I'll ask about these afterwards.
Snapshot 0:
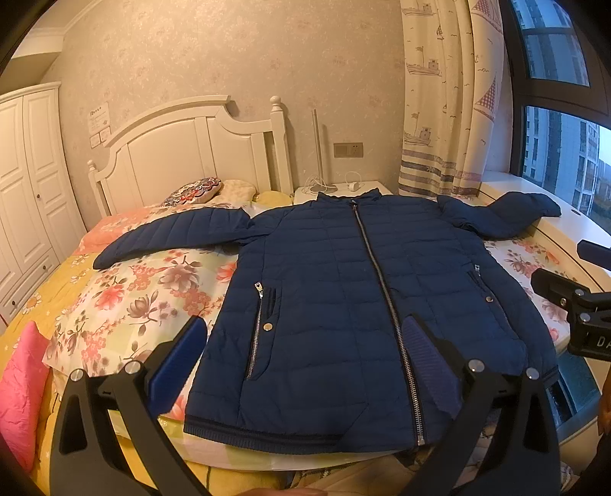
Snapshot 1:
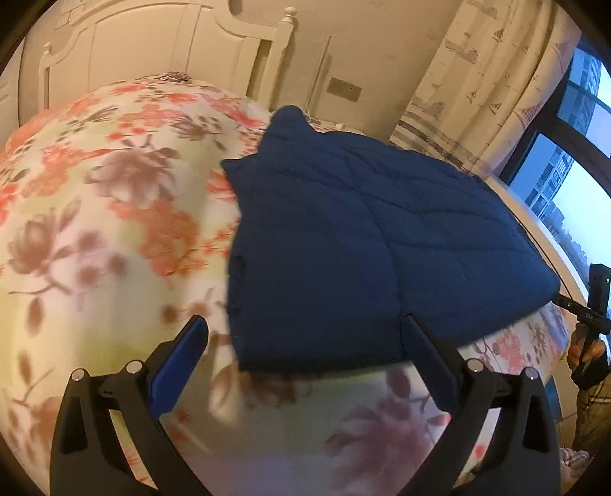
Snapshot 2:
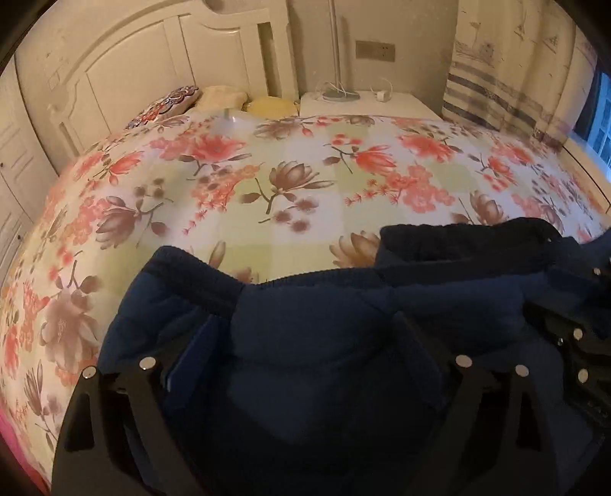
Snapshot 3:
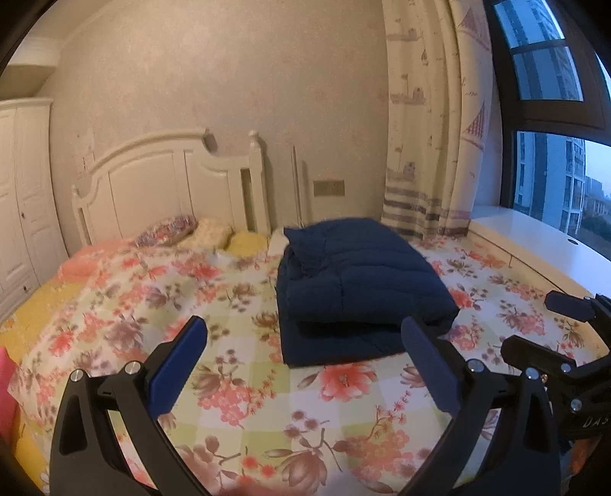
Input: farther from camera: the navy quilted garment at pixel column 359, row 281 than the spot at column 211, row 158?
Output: Nope.
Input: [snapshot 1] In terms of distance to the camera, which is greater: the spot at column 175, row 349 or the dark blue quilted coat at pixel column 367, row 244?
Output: The dark blue quilted coat at pixel column 367, row 244.
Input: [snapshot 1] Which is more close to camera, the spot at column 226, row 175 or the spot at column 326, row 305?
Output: The spot at column 326, row 305.
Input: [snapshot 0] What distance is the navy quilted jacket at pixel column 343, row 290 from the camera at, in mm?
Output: Roughly 344 millimeters.
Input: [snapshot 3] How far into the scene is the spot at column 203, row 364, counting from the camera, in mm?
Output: Roughly 296 millimeters.
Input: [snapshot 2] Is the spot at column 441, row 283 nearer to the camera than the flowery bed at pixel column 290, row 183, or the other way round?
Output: The spot at column 441, row 283.
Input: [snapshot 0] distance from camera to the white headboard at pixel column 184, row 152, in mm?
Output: Roughly 1199 millimeters.
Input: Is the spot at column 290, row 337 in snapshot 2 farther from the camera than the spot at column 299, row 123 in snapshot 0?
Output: Nope.
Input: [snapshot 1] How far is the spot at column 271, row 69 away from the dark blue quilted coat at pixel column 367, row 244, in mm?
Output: Roughly 1071 millimeters.
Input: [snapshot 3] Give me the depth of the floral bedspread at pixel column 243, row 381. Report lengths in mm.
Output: Roughly 271 millimeters.
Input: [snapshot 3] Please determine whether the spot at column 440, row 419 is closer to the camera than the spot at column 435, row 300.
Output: Yep.
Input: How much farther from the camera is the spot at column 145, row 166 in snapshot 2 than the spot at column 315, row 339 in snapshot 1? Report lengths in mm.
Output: 106 millimeters.
